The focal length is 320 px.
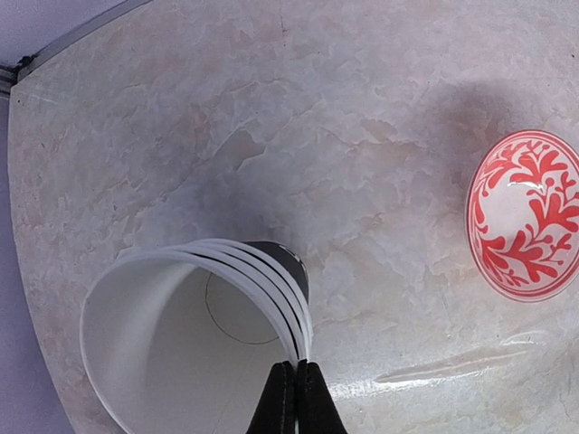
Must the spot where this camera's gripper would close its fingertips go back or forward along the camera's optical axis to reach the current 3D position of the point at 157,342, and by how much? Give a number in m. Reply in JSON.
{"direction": "forward", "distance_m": 0.044}

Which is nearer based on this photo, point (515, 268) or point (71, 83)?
point (515, 268)

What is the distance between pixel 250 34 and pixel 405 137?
0.16 m

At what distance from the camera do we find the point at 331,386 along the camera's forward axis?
0.817 ft

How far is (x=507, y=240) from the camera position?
0.21m

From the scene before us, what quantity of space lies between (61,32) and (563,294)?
0.65 metres

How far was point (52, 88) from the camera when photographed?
0.29 m

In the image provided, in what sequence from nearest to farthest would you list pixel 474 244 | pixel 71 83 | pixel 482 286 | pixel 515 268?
1. pixel 474 244
2. pixel 515 268
3. pixel 482 286
4. pixel 71 83

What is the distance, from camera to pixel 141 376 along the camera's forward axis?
121 mm

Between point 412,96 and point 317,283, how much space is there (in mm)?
168

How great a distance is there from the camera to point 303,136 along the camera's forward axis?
0.24m

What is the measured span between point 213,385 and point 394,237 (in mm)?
167

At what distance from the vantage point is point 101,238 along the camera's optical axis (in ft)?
0.92

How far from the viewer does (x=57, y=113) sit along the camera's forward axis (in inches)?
11.32

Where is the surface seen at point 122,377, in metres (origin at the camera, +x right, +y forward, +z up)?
(-0.072, 0.112, -0.068)

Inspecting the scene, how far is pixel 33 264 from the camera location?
11.87 inches

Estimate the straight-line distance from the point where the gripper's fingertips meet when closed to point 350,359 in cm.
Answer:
17.3

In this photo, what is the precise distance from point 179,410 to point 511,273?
0.23 m

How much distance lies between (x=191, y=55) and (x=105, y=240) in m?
0.20

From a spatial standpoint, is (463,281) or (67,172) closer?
(463,281)

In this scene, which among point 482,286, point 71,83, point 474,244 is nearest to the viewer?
point 474,244

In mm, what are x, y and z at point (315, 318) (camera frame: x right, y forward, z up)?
(20, 248, -81)

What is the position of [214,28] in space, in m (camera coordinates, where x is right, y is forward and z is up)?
(-0.070, 0.254, 0.174)

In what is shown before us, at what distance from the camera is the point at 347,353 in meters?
0.25

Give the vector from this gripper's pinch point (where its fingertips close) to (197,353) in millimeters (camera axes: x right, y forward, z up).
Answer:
(-51, 62, -22)

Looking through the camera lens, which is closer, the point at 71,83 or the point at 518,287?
the point at 518,287

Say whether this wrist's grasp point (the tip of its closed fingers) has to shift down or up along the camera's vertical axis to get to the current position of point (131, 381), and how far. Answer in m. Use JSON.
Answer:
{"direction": "down", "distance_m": 0.020}
